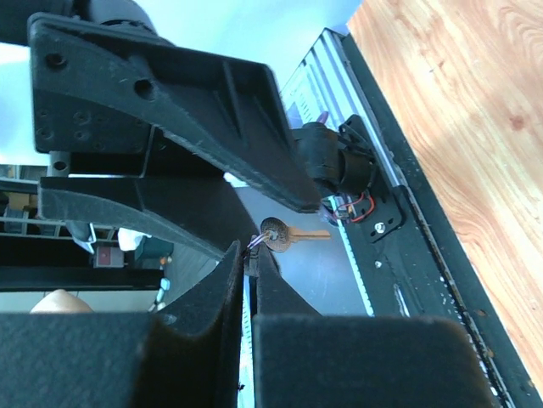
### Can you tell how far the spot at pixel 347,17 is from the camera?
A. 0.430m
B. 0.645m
B. 0.645m

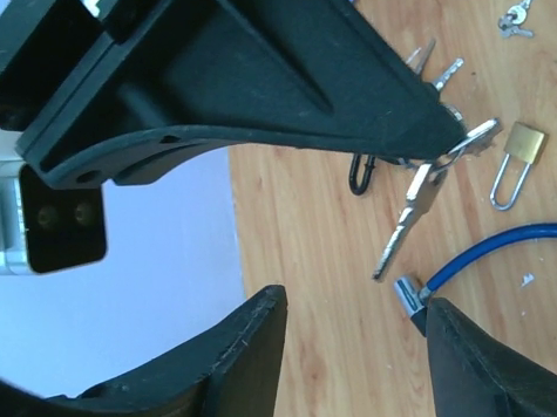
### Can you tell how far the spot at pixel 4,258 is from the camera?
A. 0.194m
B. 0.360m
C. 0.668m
A. 0.194m

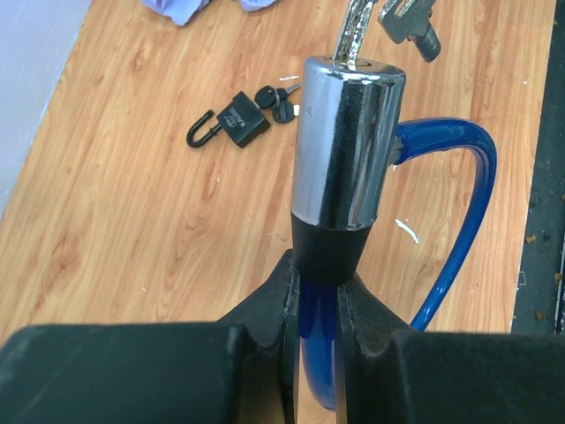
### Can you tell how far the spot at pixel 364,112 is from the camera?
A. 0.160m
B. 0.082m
B. 0.082m

